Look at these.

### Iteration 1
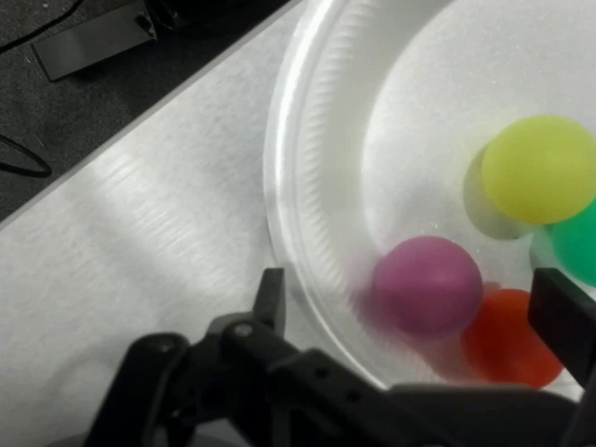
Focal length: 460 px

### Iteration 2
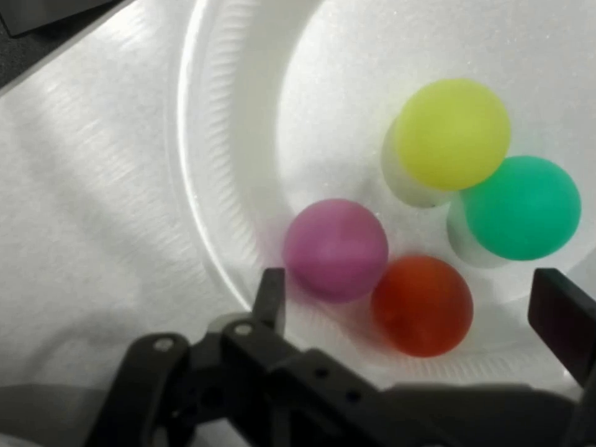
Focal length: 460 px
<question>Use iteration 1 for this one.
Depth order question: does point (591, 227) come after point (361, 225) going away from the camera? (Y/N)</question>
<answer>N</answer>
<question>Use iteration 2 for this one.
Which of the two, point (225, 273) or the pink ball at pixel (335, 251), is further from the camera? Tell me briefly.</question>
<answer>It's point (225, 273).</answer>
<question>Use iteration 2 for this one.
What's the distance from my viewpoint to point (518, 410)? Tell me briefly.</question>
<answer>I'd say 0.088 meters.</answer>
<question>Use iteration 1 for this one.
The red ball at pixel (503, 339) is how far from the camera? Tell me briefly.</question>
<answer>I'd estimate 0.163 meters.</answer>
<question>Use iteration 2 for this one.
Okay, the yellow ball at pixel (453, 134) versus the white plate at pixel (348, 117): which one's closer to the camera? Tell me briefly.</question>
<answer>The yellow ball is closer.</answer>
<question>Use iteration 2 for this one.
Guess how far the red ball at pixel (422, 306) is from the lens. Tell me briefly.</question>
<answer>0.162 meters or so.</answer>
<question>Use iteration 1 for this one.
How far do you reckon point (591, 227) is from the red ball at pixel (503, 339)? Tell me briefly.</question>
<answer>About 0.051 meters apart.</answer>
